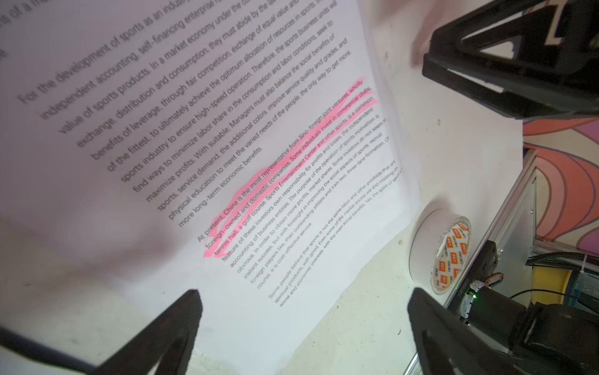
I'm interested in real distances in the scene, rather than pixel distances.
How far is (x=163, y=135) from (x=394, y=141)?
171 mm

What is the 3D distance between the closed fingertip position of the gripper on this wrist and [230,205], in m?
0.063

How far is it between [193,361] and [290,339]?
70 millimetres

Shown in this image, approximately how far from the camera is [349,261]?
0.184 m

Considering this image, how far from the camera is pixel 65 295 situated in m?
0.092

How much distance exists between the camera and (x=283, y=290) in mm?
152

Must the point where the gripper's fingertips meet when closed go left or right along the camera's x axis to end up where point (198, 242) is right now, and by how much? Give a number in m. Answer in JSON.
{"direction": "left", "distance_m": 0.056}

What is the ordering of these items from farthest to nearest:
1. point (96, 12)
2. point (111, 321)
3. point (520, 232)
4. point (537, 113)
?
point (520, 232), point (537, 113), point (111, 321), point (96, 12)

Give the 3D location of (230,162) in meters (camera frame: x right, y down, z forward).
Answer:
(-0.039, -0.011, 0.117)

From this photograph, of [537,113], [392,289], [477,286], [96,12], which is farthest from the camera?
[477,286]

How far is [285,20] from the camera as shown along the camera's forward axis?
118 mm

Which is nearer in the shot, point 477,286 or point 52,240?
point 52,240

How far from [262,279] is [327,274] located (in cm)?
5.8

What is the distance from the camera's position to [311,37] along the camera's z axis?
12.7 centimetres

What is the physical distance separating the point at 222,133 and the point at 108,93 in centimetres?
4.7

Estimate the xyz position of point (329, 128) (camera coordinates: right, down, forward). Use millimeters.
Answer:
(20, -37, 147)

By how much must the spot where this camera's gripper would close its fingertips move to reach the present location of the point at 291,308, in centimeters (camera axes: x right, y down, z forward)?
(-0.7, 3.8, 6.6)

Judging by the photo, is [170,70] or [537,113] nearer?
[170,70]

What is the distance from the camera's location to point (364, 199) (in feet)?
0.584

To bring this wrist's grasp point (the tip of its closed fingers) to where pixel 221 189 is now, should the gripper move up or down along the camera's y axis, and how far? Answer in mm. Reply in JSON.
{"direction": "up", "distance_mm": 48}

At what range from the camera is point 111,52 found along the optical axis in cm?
8.5

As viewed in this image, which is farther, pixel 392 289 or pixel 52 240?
pixel 392 289

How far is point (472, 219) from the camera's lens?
0.314 metres

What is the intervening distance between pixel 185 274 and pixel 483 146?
1.208ft

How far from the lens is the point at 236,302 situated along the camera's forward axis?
0.135m

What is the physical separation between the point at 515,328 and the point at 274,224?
0.357 meters

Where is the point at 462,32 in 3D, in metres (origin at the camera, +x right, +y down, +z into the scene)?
(0.094, -0.083, 0.122)
